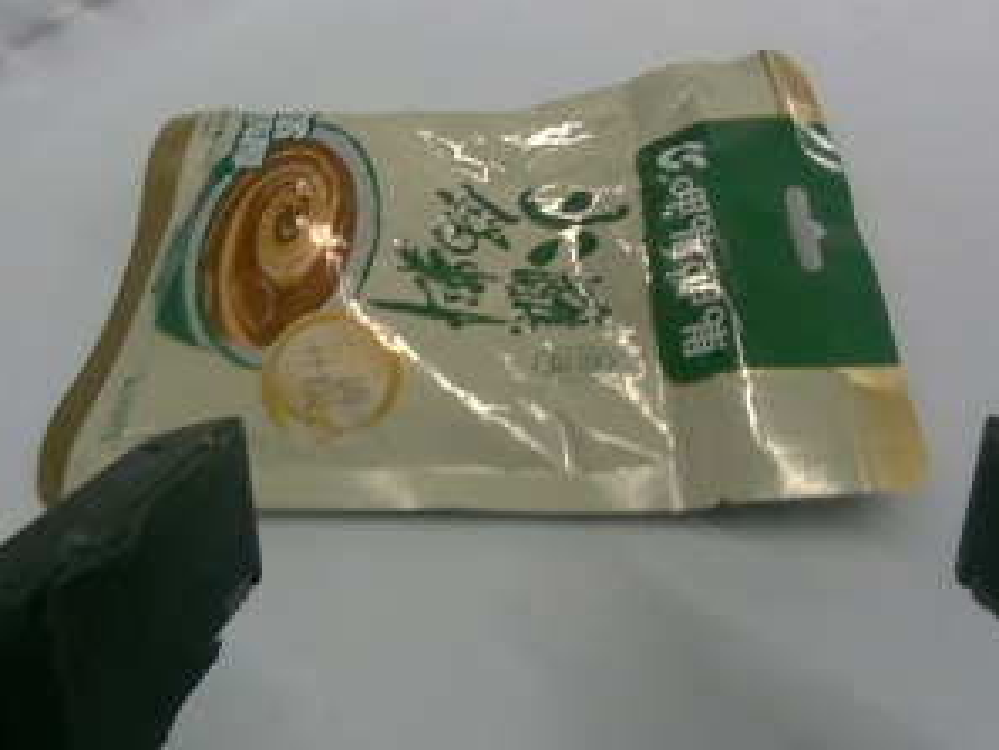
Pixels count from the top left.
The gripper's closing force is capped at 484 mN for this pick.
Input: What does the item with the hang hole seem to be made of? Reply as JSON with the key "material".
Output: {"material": "glossy plastic film"}
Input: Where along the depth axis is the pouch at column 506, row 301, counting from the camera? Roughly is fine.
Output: 7 inches
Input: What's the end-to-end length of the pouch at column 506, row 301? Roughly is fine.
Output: 7 inches
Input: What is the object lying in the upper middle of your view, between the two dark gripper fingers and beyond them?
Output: It is a sealed food packet with Chinese writing on it.
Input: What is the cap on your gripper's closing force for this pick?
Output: 484 mN
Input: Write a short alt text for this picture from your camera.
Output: A shiny beige, green and gold packet with a picture of a bowl of brown sauce lies on a pale surface in front of two dark gripper fingers.
